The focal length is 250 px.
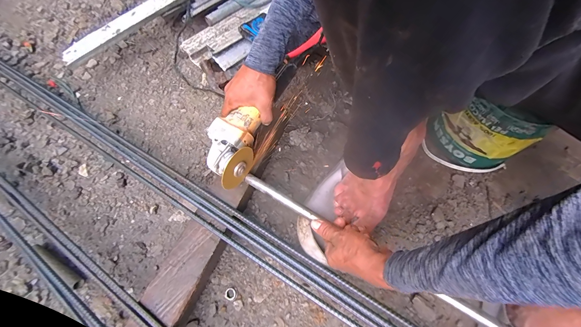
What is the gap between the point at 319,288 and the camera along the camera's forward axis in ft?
1.51

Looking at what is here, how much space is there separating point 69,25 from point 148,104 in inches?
17.47

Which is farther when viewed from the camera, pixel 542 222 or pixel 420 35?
pixel 542 222

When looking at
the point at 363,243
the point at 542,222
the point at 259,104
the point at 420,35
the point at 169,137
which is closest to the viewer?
the point at 420,35

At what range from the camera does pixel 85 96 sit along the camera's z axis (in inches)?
27.31

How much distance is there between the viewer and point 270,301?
458 millimetres

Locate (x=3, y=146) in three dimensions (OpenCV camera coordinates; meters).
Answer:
(-0.701, -0.042, 0.617)

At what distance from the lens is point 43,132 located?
64.0cm

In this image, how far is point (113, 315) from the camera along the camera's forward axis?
45.3 centimetres

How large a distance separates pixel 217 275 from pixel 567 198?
0.49 m

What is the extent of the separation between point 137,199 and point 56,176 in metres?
0.21

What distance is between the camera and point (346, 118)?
2.068 ft

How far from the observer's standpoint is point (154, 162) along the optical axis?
58.9 cm

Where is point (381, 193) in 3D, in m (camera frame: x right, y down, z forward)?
(0.164, 0.054, 0.455)

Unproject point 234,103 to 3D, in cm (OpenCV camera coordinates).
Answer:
(-10.1, -10.8, 45.6)

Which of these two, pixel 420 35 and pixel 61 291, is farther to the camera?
pixel 61 291

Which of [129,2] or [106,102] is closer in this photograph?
[106,102]

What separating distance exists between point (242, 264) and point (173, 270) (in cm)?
12.1

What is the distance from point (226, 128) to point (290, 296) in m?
0.32

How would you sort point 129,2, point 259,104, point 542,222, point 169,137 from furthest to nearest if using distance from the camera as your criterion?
point 129,2, point 169,137, point 259,104, point 542,222

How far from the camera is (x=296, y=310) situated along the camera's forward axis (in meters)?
0.45

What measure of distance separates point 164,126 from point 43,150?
0.942 feet

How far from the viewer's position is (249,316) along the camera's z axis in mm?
450
